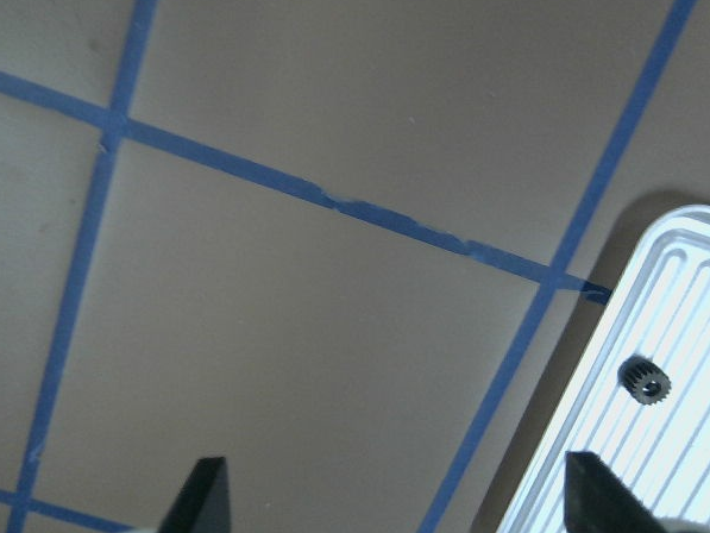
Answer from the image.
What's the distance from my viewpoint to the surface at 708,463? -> ~33.1 centimeters
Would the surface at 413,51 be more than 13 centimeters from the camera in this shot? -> yes
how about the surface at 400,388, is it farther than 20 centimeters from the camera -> yes
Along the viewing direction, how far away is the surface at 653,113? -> ~27.3 centimeters
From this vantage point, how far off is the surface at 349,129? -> ~27.2 centimeters
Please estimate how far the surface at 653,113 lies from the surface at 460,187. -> ~10.0 centimeters
